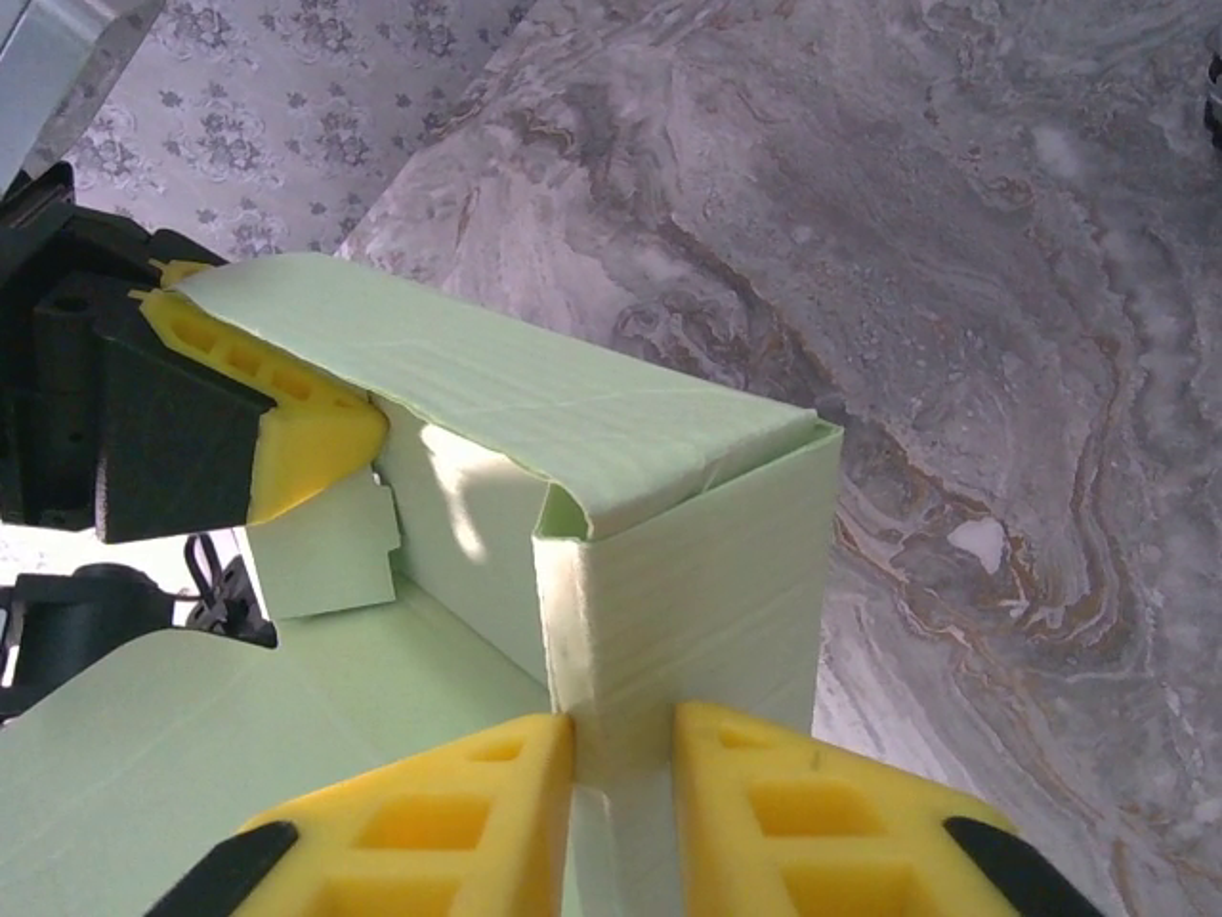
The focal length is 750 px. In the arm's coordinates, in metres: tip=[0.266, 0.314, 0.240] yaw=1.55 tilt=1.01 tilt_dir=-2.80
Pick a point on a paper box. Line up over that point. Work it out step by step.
Paper box: at (608, 558)
Spot straight below the gripper: (622, 741)
Error right in the picture ≈ 0.011 m
Error up in the picture ≈ 0.015 m
Picture right, in the arm's axes = (cos(yaw), sin(yaw)) = (cos(1.55), sin(1.55)) = (0.021, 1.000)
Picture up, in the arm's axes = (-sin(yaw), cos(yaw)) = (-1.000, 0.021)
Move = error right · picture right + error up · picture up = 0.011 · (0.021, 1.000) + 0.015 · (-1.000, 0.021) = (-0.015, 0.011) m
Target = tip + move = (0.266, 0.314) + (-0.015, 0.011) = (0.251, 0.325) m
Distance to move = √((-0.015)² + 0.011²) = 0.019 m
Lined up before the move (within 0.02 m)? 0.019 < 0.02, so yes
